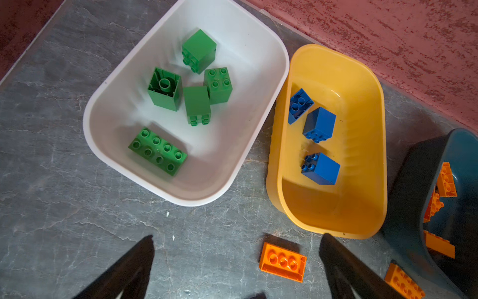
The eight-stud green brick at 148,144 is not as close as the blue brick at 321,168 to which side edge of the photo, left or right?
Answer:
right
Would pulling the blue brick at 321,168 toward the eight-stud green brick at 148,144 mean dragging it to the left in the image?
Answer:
yes
